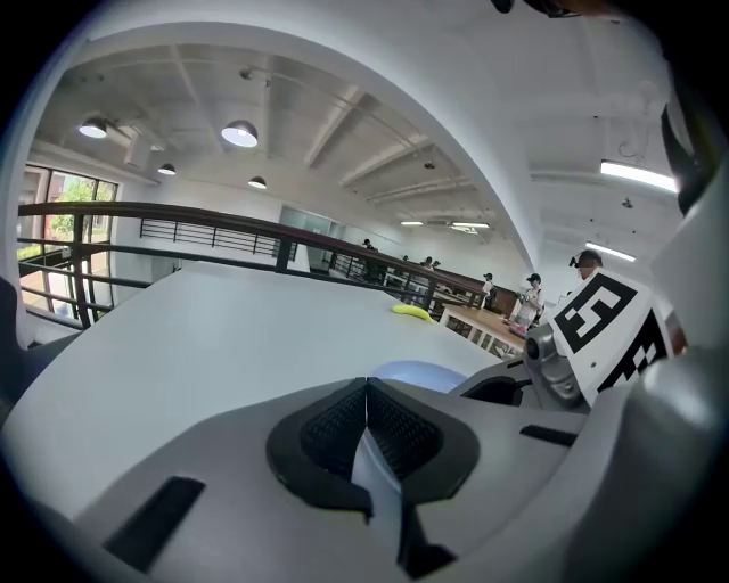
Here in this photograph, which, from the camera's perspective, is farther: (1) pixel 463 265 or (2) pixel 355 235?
(2) pixel 355 235

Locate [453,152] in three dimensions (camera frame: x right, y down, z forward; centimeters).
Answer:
(84.7, -133.6, 124.9)

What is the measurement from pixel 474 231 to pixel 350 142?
4241mm

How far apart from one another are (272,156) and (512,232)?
6706mm

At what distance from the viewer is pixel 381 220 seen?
603.7cm

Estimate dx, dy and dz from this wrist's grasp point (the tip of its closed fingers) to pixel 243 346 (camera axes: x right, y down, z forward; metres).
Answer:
(-0.210, 0.037, 0.135)

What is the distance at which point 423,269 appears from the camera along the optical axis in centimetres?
137.8

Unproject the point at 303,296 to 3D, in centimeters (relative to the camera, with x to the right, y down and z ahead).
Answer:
(-21.3, 1.4, 58.4)

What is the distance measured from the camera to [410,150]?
2.92 metres

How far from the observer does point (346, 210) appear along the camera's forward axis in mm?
6175

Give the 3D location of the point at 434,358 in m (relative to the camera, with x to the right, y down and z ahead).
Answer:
(0.177, 0.166, 0.401)

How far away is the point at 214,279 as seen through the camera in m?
0.47

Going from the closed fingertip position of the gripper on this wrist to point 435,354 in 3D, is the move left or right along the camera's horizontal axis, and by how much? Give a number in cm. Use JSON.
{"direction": "right", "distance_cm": 18.0}

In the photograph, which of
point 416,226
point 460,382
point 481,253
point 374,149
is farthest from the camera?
point 416,226

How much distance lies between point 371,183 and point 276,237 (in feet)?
18.29

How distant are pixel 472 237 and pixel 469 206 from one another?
46.80 inches

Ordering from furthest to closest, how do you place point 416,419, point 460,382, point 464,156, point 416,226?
point 416,226, point 464,156, point 460,382, point 416,419

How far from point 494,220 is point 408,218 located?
116.19 inches

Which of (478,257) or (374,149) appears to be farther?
(478,257)

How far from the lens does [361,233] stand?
20.059 ft

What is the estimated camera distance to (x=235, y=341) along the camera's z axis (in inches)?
9.84

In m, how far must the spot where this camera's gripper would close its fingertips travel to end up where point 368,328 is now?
0.37

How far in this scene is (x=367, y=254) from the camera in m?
1.08

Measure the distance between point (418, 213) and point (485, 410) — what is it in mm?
6507

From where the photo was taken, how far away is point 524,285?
3759 mm

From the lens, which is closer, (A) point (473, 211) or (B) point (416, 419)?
(B) point (416, 419)

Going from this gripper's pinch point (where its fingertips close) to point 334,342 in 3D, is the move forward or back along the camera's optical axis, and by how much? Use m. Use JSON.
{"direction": "forward", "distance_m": 0.247}
